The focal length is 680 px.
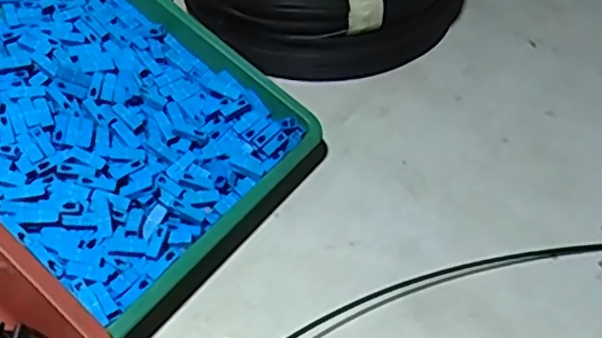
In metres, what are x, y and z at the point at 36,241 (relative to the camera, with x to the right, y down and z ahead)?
(-0.161, 0.044, 0.402)

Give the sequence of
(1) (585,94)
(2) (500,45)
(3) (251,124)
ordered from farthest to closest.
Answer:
(2) (500,45) > (1) (585,94) > (3) (251,124)

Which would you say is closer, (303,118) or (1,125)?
(1,125)

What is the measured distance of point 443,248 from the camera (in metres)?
0.456

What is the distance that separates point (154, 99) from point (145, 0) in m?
0.089

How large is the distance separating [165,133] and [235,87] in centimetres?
6.6

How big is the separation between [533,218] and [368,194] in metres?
0.113

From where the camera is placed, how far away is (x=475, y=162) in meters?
0.523

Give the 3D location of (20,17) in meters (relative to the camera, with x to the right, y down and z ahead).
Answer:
(-0.218, -0.117, 0.502)

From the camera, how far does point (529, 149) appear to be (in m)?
0.534

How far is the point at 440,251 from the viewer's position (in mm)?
454

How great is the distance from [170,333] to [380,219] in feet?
0.542

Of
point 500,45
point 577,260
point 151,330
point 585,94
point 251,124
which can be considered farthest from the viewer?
point 500,45

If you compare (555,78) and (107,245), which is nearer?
(107,245)

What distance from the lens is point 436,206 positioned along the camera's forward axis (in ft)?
1.615

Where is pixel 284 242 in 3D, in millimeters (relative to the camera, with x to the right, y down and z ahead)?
(-12, 50, 464)

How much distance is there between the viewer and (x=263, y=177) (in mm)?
474

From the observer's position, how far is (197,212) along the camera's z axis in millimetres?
448

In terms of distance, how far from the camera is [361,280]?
439 millimetres

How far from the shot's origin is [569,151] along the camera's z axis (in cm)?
53.0

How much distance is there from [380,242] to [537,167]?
141 mm

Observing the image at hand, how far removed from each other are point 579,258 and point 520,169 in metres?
0.092

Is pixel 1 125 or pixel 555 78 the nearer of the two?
pixel 1 125
